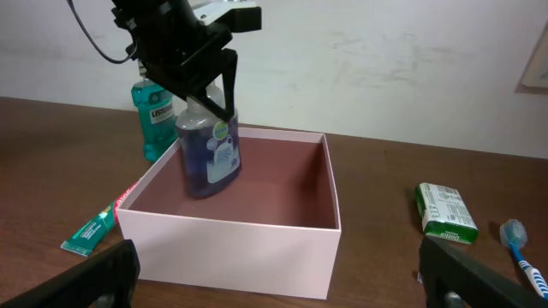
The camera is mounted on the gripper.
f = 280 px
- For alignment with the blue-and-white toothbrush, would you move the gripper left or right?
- right
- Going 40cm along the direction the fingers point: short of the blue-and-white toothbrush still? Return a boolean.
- false
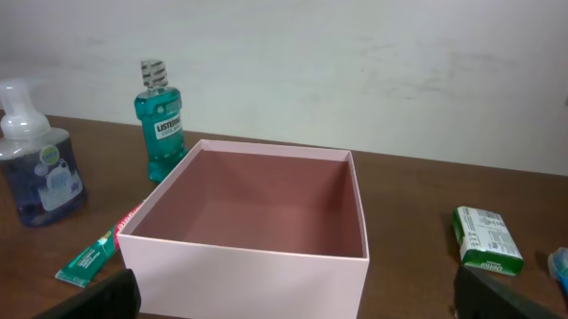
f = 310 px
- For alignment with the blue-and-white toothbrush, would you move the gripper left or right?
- right
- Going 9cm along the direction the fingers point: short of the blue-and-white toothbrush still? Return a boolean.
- true
